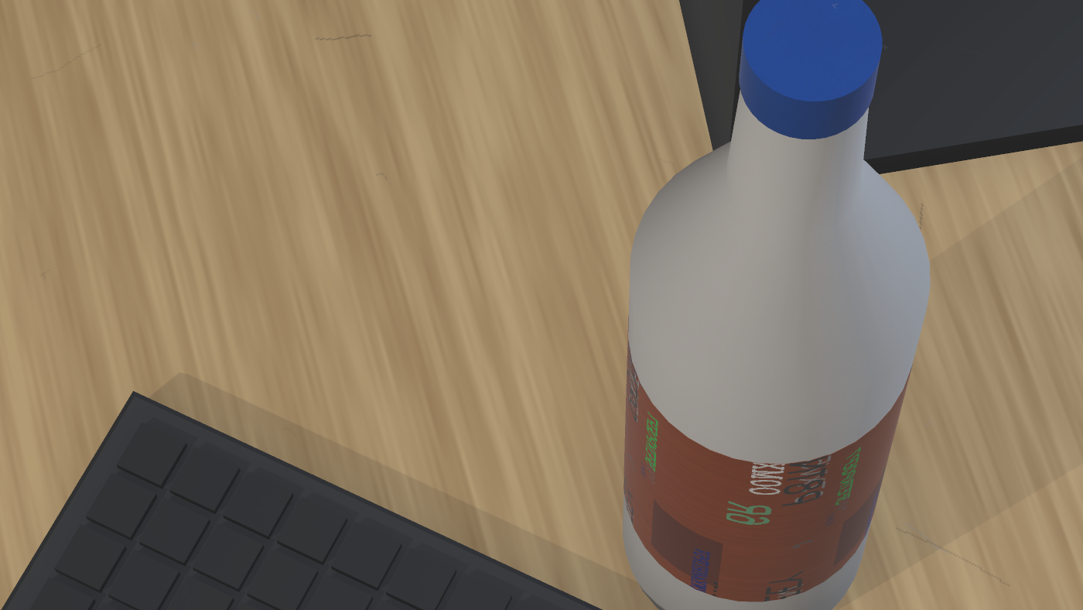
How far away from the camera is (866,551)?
866 millimetres

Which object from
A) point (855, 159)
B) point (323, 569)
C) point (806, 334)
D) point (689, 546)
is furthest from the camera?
point (323, 569)

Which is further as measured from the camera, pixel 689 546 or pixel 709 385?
pixel 689 546

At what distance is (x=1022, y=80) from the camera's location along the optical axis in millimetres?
922

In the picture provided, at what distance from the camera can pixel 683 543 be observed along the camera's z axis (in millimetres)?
791

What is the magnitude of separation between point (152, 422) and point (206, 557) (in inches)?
1.99

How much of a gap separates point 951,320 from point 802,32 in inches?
12.48

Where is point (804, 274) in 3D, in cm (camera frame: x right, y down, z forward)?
(6.2, -0.7, 65.6)

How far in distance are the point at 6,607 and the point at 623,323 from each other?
21.5cm

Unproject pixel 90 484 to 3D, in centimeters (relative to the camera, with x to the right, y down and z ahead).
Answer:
(-14.1, 5.6, 86.5)

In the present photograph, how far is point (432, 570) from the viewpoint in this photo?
84.8 cm

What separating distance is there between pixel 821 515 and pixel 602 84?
22.8cm

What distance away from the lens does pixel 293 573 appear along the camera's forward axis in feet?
2.78

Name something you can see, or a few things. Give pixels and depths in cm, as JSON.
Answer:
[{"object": "bottle", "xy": [771, 333], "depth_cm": 66.9}]

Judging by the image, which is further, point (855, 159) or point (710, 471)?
point (710, 471)

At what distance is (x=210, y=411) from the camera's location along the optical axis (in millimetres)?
890

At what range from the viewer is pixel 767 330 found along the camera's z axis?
26.31 inches

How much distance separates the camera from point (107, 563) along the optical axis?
850 mm
